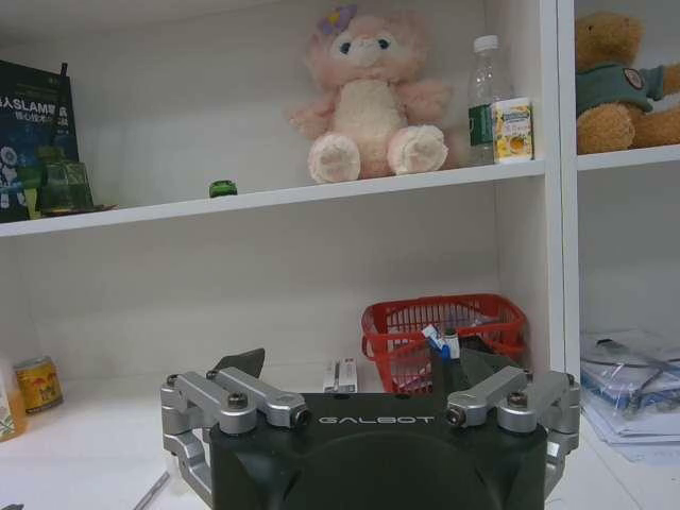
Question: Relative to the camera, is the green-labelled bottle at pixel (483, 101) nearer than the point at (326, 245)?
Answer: yes

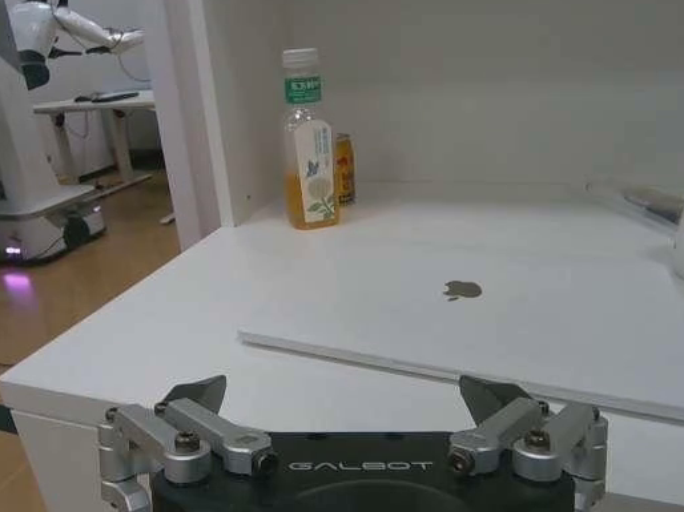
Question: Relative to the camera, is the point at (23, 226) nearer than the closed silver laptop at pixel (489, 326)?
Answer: no

